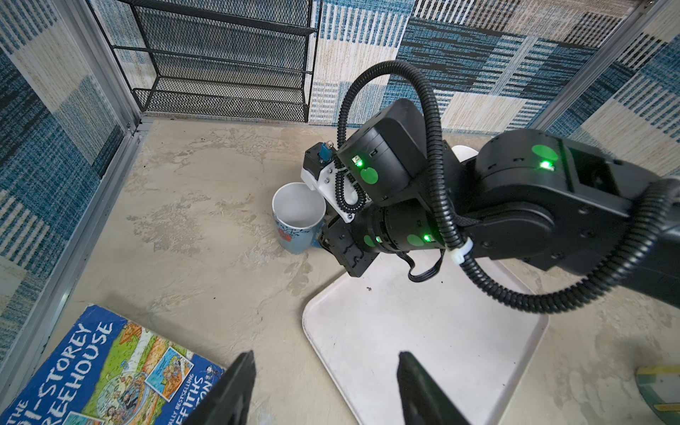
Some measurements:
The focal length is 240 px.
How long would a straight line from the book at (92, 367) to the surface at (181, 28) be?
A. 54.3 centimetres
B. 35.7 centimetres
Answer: A
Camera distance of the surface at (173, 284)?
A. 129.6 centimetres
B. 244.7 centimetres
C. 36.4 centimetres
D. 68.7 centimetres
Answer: C
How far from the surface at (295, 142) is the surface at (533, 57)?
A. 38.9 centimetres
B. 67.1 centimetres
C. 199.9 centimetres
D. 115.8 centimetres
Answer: B
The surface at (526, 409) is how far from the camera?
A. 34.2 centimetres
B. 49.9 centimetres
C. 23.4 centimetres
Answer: A
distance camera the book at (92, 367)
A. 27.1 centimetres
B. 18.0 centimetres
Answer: A
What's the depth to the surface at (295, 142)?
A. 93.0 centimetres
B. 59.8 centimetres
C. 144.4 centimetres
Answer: B
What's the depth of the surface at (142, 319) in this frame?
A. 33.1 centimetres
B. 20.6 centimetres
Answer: A
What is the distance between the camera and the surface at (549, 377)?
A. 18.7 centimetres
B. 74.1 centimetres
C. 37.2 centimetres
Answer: C
